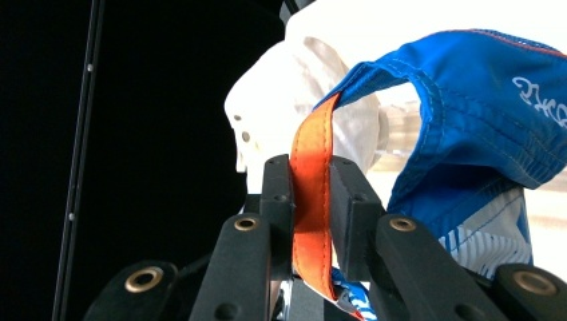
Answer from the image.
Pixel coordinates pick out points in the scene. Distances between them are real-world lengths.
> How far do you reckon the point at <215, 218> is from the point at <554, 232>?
My estimate is 124 cm.
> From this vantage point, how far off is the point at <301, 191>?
Estimated at 11 cm.
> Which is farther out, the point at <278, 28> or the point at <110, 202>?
the point at <278, 28>
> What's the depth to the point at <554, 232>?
The point at <554, 232> sits about 29 cm away.
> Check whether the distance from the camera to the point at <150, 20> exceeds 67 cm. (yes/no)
yes
